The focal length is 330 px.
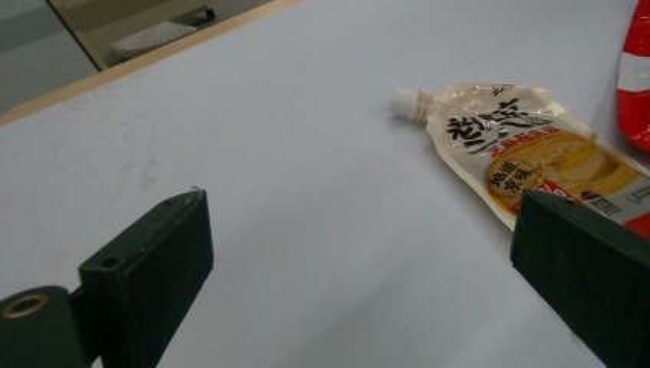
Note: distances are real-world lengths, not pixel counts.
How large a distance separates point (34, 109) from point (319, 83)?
324mm

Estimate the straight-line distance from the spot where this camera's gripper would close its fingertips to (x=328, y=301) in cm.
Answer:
6.9

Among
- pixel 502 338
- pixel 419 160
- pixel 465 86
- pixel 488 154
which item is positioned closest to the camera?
pixel 502 338

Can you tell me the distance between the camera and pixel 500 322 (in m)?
0.143

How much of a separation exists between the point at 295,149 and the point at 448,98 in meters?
0.113

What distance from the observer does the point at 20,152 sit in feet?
0.935

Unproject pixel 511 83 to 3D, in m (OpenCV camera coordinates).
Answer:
(0.138, -0.075, 0.245)

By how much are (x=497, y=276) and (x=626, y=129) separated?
4.55 inches

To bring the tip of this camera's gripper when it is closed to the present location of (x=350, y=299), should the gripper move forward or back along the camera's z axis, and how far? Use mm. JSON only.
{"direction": "forward", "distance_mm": 46}

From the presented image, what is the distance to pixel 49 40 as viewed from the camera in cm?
106.4

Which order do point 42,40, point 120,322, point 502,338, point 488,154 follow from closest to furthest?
point 120,322
point 502,338
point 488,154
point 42,40

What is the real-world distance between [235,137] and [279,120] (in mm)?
36

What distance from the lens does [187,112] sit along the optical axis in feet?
0.938

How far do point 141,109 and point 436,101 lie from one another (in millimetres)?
254

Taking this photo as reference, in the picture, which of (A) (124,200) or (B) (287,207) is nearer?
(B) (287,207)

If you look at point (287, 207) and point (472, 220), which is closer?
point (472, 220)

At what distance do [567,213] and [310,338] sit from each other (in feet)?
0.384

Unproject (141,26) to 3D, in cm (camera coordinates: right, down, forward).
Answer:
(-67.2, -57.6, 120.8)

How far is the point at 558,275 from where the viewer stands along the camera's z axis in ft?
0.247

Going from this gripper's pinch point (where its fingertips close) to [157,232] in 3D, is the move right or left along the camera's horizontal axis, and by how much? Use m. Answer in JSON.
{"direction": "left", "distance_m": 0.046}

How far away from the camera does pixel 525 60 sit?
0.261 meters

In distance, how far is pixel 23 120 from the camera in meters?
0.320

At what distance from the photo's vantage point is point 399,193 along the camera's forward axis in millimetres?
196

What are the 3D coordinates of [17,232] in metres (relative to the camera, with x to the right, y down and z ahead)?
(-0.208, 0.033, 0.223)

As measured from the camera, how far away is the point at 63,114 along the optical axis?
0.316m

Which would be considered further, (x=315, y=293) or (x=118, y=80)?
(x=118, y=80)

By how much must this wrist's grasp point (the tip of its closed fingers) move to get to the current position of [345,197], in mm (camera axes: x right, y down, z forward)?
(3, 0, 87)
